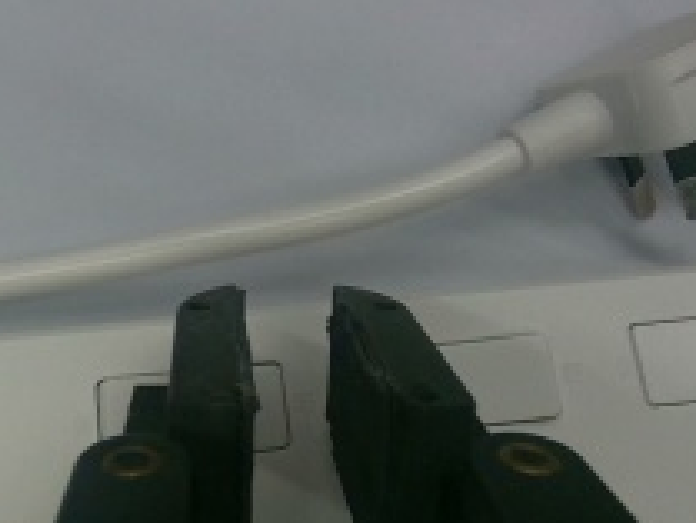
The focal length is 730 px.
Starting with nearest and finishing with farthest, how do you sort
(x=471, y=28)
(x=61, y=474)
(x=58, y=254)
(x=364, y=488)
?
(x=364, y=488), (x=61, y=474), (x=58, y=254), (x=471, y=28)

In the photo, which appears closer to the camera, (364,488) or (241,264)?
(364,488)

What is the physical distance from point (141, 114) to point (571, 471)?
0.11 m

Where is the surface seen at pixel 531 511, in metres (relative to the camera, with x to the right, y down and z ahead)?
(0.015, 0.022, 0.065)

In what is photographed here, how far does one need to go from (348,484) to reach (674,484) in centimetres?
6.0

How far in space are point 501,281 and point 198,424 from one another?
0.10 metres

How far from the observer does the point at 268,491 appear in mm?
108

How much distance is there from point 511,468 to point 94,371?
0.218 ft

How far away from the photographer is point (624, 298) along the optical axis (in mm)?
129

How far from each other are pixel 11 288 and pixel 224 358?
6.4cm

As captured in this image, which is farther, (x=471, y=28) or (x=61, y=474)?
(x=471, y=28)

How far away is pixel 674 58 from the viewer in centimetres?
13.1

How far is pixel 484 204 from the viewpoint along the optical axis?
0.16 metres

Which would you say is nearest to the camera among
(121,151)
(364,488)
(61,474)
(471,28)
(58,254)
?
(364,488)

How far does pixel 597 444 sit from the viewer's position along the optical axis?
12.0 centimetres

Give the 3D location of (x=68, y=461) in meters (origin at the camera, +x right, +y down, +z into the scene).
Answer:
(-0.043, 0.031, 0.104)

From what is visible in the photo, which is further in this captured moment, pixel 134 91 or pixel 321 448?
pixel 134 91

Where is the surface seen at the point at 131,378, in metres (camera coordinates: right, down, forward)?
(-0.034, 0.018, 0.110)

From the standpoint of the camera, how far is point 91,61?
0.15 m

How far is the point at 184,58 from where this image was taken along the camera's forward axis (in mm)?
156

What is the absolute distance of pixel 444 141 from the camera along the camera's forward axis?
0.16 meters

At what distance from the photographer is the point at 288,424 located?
0.368 feet

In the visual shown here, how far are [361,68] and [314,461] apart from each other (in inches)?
3.52
